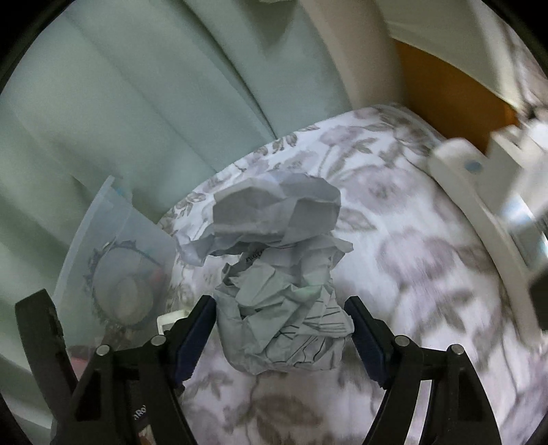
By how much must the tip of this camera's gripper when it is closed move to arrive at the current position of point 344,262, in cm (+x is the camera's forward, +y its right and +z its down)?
(1.8, 4.8, -2.1)

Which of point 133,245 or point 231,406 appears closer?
point 231,406

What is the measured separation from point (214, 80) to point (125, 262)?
0.251m

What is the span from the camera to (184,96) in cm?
18.4

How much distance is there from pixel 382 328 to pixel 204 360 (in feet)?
0.538

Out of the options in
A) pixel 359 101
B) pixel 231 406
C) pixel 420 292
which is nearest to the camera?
pixel 420 292

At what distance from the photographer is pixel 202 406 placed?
0.463ft

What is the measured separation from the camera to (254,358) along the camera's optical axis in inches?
3.23

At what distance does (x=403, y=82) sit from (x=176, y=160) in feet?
1.157

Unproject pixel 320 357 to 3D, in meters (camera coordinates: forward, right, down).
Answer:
(0.082, 0.019, 0.052)

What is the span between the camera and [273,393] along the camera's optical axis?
0.402ft

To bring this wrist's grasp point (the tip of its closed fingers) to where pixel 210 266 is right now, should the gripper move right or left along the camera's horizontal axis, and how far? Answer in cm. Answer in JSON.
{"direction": "left", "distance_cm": 7.6}

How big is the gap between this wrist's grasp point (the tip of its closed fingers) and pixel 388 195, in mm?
119

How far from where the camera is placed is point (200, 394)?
14.9cm

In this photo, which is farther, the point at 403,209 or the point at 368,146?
the point at 368,146

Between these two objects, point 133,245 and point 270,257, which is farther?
point 133,245

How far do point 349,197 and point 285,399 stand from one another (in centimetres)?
17.0

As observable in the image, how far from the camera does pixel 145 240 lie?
26.5cm

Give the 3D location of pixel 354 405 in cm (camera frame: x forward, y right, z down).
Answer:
(9.3, 4.7, 10.1)

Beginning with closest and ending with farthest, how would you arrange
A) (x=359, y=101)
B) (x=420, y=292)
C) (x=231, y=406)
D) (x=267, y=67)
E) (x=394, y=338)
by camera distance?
1. (x=394, y=338)
2. (x=420, y=292)
3. (x=231, y=406)
4. (x=267, y=67)
5. (x=359, y=101)

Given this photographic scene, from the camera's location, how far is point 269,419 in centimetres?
11.1

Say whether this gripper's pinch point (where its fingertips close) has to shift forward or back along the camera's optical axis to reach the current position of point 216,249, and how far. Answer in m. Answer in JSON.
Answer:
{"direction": "back", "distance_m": 0.024}

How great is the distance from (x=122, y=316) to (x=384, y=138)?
14.55 inches

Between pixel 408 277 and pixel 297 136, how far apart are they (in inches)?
8.90

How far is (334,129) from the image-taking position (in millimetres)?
234

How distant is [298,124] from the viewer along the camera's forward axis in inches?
10.13

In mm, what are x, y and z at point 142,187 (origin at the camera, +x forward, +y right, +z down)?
(299, -230, -91)
